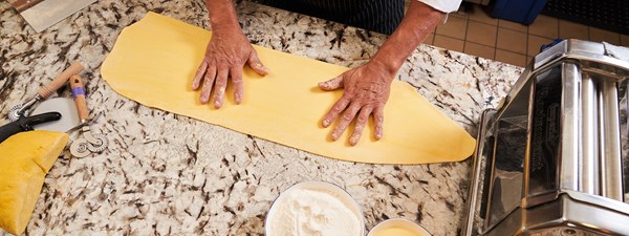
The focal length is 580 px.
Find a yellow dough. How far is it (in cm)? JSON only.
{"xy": [274, 98], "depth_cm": 124.6}
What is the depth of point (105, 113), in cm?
121.5
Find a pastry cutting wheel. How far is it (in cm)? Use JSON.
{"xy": [45, 91], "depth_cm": 121.6}
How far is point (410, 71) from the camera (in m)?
1.30
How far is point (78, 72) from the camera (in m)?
1.26
